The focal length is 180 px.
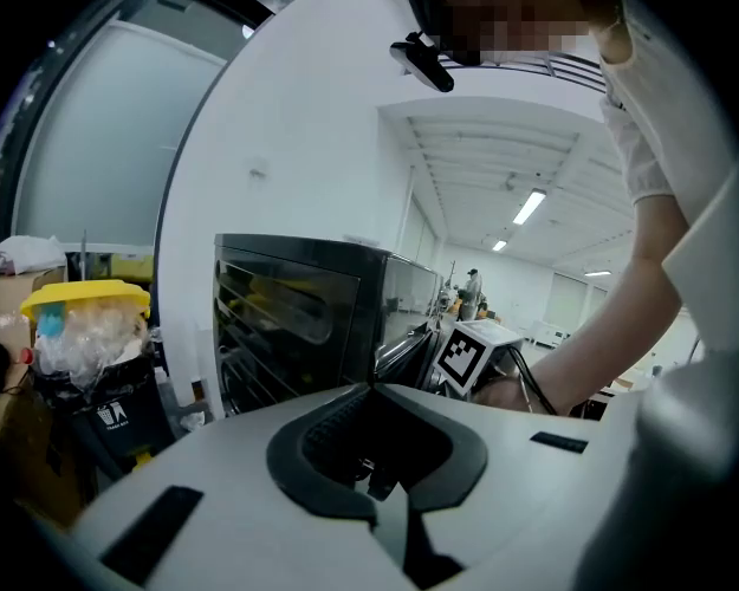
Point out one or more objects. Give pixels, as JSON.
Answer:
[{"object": "yellow lid", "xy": [89, 296]}]

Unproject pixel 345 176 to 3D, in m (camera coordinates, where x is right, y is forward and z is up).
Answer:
(-0.183, 1.236, 0.932)

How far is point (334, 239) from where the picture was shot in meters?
1.374

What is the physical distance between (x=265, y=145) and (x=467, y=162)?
2841 millimetres

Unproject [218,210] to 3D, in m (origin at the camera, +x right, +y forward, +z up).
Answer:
(-0.687, 0.619, 0.387)

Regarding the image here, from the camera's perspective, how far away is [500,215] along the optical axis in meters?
3.418

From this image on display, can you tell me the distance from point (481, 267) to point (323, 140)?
5.495 m

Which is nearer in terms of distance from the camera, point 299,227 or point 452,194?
point 299,227

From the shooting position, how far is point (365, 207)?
5.245ft

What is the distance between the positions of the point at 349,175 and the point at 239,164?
862 millimetres

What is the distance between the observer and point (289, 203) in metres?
0.932

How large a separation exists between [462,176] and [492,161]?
2.356 feet

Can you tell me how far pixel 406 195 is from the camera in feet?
7.515

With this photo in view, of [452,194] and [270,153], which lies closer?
[270,153]

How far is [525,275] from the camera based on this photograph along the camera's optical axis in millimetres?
4383

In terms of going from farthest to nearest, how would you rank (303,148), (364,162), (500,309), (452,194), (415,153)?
1. (500,309)
2. (452,194)
3. (415,153)
4. (364,162)
5. (303,148)

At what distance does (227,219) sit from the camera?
671 mm

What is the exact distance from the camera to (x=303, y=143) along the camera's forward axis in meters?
0.837
